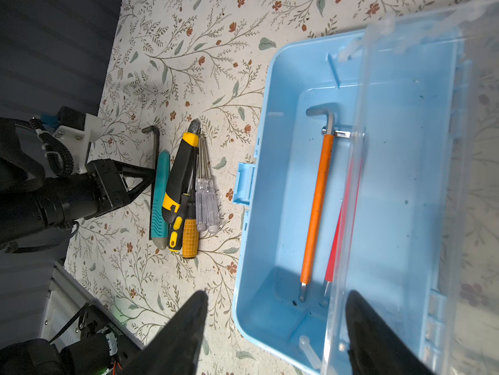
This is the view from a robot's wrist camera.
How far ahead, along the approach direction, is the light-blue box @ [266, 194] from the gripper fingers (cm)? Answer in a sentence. Ignoring sideways offset, the light-blue box @ [266, 194] is ahead of the fingertips along the gripper's axis by 13.4 centimetres.
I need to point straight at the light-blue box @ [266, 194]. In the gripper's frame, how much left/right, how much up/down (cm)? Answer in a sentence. Move the gripper 0.9 centimetres to the left and 2.5 centimetres down.
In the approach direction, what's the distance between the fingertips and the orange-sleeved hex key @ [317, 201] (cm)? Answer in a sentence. Along the gripper's pointing direction, the orange-sleeved hex key @ [317, 201] lies ahead of the fingertips by 13.8 centimetres.
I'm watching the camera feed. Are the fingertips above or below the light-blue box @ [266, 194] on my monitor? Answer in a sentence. In the photo, the fingertips are below the light-blue box @ [266, 194].
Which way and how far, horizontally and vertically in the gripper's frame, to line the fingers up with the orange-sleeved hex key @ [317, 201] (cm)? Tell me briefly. You'd move 4.8 centimetres to the right and 3.4 centimetres down.
